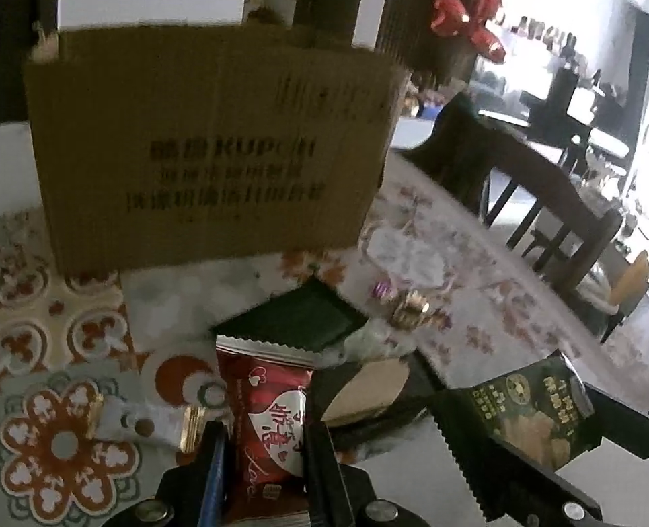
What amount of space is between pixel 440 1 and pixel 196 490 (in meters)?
2.815

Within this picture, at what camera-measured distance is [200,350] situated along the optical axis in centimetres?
22.1

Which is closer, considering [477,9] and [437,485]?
[437,485]

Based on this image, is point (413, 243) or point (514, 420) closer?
point (514, 420)

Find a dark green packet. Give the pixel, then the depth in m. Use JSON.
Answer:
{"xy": [294, 323], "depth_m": 0.239}

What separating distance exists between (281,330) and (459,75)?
277.8cm

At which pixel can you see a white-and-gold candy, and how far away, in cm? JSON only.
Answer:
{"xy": [142, 421], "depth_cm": 17.7}

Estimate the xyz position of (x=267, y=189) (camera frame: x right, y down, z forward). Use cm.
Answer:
(-3.6, -4.9, 26.6)

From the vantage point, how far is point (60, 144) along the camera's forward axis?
0.185 metres

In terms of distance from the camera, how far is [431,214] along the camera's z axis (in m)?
0.430

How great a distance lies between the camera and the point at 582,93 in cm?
299.5

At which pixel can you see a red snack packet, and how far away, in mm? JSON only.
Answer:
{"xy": [268, 444], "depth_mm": 104}

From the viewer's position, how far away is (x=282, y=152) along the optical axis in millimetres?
252

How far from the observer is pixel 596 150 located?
3.070 meters

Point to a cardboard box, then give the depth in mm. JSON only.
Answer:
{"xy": [210, 142], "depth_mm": 226}

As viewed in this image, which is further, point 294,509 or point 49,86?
point 49,86

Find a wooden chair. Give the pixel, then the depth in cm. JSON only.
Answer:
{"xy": [539, 202], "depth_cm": 54.9}

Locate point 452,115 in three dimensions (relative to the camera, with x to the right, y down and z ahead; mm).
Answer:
(225, -258, 661)

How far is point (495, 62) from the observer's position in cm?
225.6

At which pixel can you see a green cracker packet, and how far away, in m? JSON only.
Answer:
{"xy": [532, 411], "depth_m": 0.144}

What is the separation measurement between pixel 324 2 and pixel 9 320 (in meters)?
3.253

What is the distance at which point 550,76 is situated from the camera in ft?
9.666
